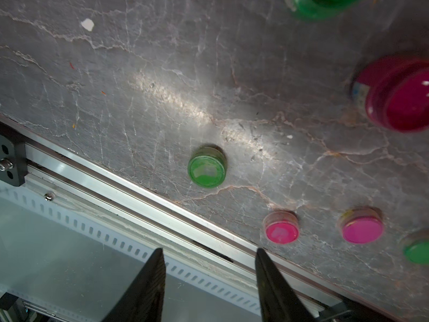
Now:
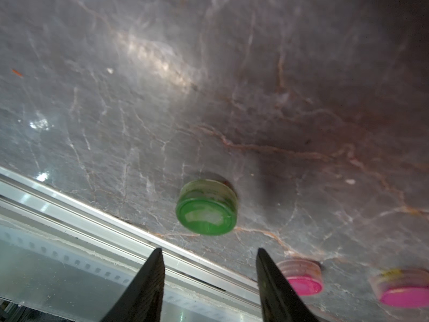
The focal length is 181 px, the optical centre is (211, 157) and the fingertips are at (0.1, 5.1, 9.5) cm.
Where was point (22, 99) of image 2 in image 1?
[102, 107]
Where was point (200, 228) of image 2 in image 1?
[203, 181]
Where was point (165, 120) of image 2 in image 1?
[179, 110]
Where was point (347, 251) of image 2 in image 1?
[309, 196]
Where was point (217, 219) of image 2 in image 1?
[213, 171]
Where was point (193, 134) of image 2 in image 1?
[195, 116]
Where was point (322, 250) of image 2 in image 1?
[292, 198]
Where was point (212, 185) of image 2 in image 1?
[209, 150]
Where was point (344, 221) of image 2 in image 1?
[297, 168]
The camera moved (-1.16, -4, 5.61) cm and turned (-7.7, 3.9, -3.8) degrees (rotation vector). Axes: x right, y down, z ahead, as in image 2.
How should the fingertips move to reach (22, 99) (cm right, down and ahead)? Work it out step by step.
Match in image 1: (102, 107)
Lens distortion: small
With the camera's turn undone = (102, 107) rotated by (7.7, -3.9, 3.8) degrees = (83, 68)
Disparity in x = 83 - 22 = 61 px
Pixels from centre = 83 - 211 = -128 px
Depth = (focal length * move right - pixels from centre * move ahead) / disparity = (181 * (-1.16) - (-128) * 5.61) / 61 = (-209.96 - (-718.08)) / 61 = 508.12 / 61 = 8.3 cm
Right of the camera: about -8.7 cm
Down from the camera: about -2.5 cm
Offset = (right, down, depth) - fingertips = (-8.7, -2.5, 8.3) - (0.1, 5.1, 9.5) = (-8.8, -7.6, -1.2) cm
Between the fingers? no
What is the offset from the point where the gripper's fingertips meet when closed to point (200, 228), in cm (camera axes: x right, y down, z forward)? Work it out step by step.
Match in image 1: (203, 181)
Lens distortion: small
With the camera's turn undone = (203, 181) rotated by (7.7, -3.9, 3.8) degrees = (190, 156)
Disparity in y = 156 - 228 = -72 px
Pixels from centre = 156 - 157 = -1 px
Depth = (focal length * move down - pixels from centre * move ahead) / disparity = (181 * (-4) - (-1) * 5.61) / (-72) = (-724 - (-5.61)) / (-72) = -718.39 / (-72) = 10.0 cm
Right of the camera: about -0.6 cm
Down from the camera: about 3.6 cm
Offset = (right, down, depth) - fingertips = (-0.6, 3.6, 10.0) - (0.1, 5.1, 9.5) = (-0.7, -1.5, 0.5) cm
Between the fingers? maybe
